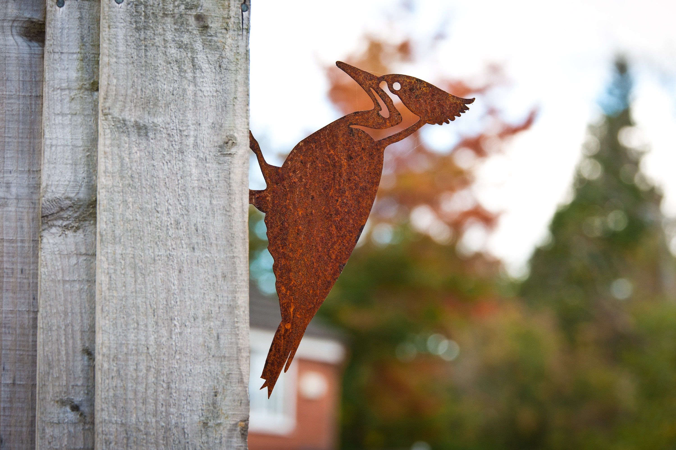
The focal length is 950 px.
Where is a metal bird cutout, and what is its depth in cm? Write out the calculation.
Location: (332, 199)
Opposite edges: (262, 386), (397, 74)
Span in pixels = √((397 - 262)² + (386 - 74)²) = 340 px
Real span ≈ 26.7 cm
Depth = focal length × real span / span in pixels = 950 × 26.7 / 340 = 74.6 cm
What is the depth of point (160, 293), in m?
0.676
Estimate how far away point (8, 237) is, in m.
0.722
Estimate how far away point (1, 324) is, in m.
0.716
